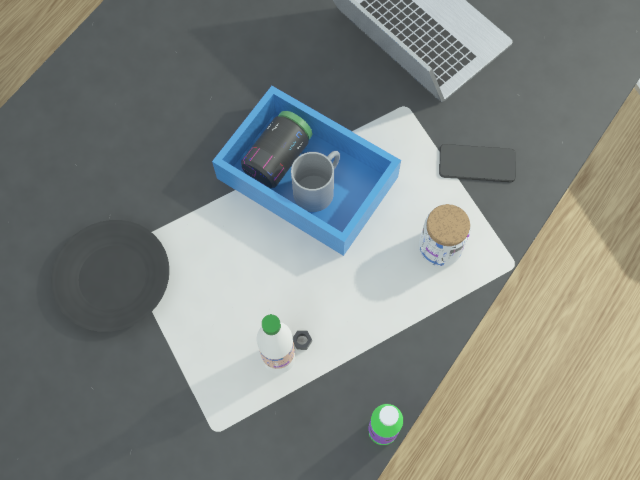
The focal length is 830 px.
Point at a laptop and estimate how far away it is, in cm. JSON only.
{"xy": [431, 37], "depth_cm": 175.2}
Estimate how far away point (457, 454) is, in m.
2.287
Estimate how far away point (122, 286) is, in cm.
156.4
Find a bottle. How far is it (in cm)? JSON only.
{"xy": [275, 345], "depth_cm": 135.4}
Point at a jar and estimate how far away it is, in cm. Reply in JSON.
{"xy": [444, 235], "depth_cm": 147.3}
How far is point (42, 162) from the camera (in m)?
1.666
